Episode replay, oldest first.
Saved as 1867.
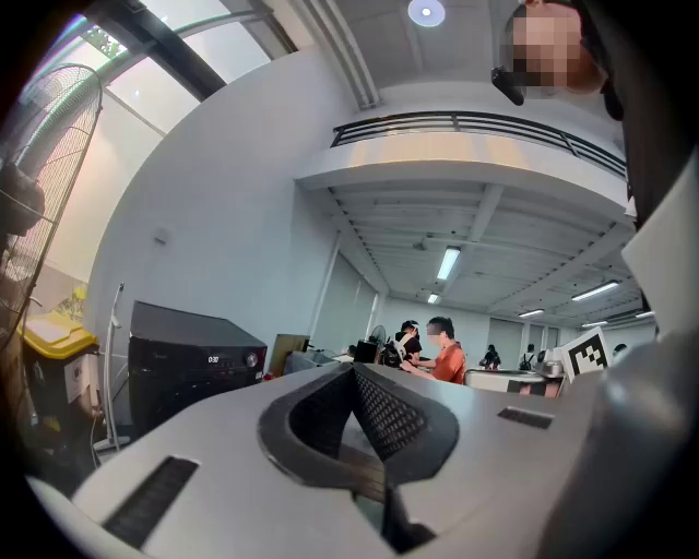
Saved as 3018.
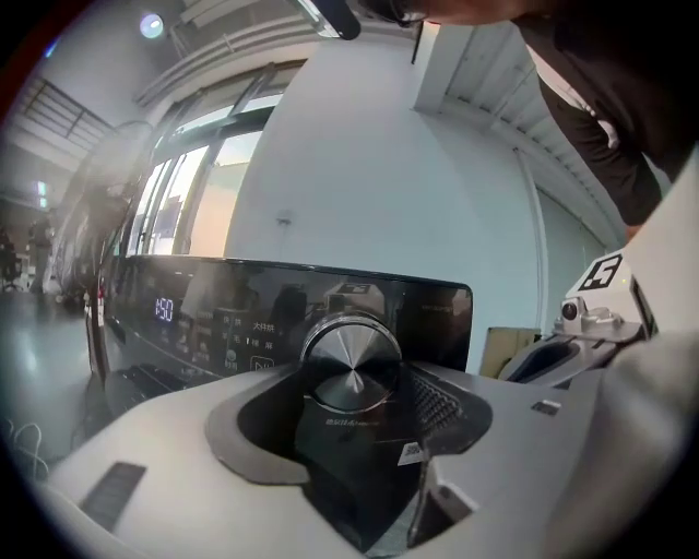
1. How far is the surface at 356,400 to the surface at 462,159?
1.55 m
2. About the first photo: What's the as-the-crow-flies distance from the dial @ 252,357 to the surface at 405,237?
2.72 m
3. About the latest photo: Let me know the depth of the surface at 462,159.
0.92 m
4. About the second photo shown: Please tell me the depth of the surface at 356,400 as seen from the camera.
0.07 m
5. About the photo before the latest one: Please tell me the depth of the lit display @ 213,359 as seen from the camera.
0.51 m
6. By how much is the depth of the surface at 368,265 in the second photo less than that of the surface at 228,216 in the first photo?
0.21 m
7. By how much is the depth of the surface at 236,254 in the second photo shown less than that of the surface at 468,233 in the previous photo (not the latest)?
1.16 m
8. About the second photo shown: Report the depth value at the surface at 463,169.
0.92 m
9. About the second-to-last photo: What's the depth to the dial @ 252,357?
0.67 m
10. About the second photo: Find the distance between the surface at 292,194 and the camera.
0.90 m
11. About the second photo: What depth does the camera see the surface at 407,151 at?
0.92 m
